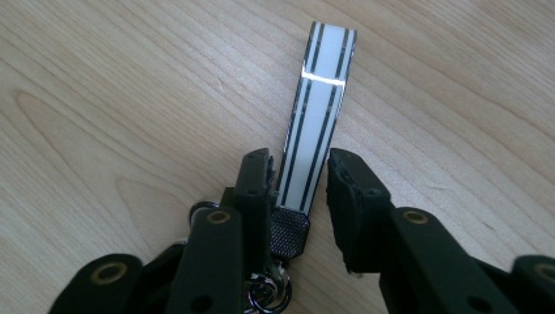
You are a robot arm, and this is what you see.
Estimate how far the point at (212, 100) lies from the point at (81, 134) in the physical scene. (Unit: cm) A rough figure will do. Just the number.
6

Measured from the camera, is the point at (539, 250) farther than the point at (407, 217)?
yes

What distance separates the point at (81, 134) from the camera? (Unit: cm) A rough figure will do. Just the number.
12

Looking at this photo, what's the depth of the point at (212, 100)? (Unit: cm) A rough figure will do. Just the number.
12

How far from the camera would you say the point at (79, 97) is? (Unit: cm) A rough figure will do. Just the number.
12

Q: distance between the point at (539, 250) and the point at (519, 139)? (Unit: cm) A rough figure will do. Just the number.
4

How much distance separates the camera from the point at (469, 158)? (Unit: cm) A rough figure will do. Just the number.
12

Looking at this photo, what's the depth of the point at (519, 139)? (Unit: cm) A rough figure will do. Just the number.
12

